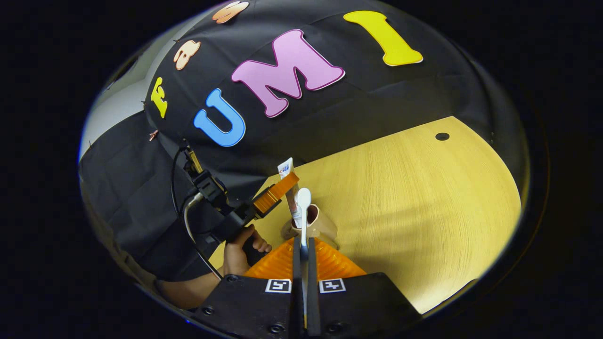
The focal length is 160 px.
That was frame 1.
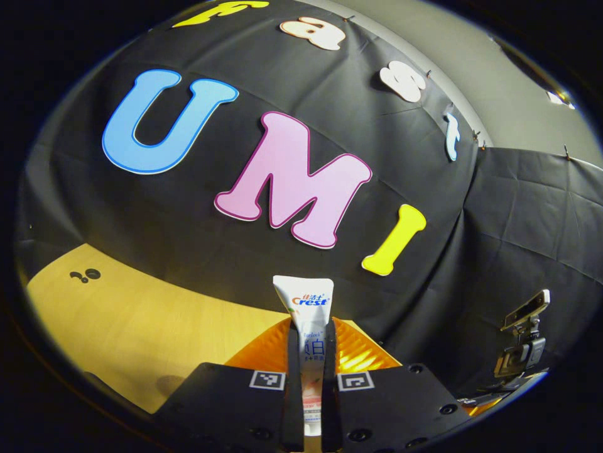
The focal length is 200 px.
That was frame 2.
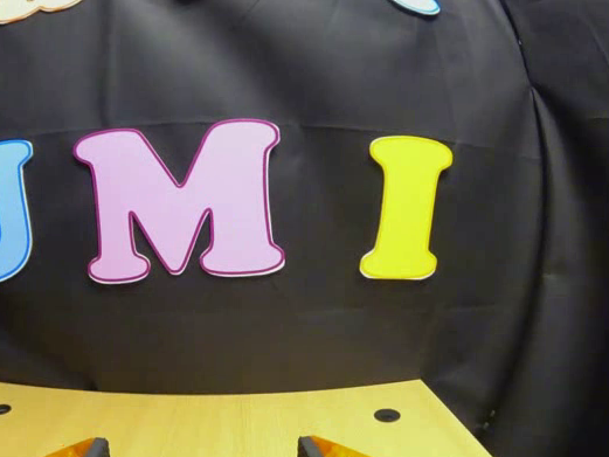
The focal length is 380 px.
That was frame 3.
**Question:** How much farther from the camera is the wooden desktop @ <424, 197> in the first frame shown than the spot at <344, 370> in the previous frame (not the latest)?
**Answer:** 18.8cm

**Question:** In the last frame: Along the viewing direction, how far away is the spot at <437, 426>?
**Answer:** Around 60.9cm

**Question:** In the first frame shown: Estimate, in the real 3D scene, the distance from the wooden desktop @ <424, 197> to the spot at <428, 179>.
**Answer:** Around 6.6cm

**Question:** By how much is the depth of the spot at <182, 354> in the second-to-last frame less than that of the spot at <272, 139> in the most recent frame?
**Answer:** 33.0cm

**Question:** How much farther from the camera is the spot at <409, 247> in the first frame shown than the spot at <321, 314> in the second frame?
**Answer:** 7.9cm

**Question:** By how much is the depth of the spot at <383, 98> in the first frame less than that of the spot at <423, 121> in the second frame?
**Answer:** 17.1cm

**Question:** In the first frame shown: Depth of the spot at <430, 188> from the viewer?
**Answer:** Around 26.0cm

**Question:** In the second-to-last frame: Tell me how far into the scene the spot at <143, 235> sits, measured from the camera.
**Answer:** Around 43.9cm

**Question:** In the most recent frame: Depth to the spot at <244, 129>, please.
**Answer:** Around 60.6cm

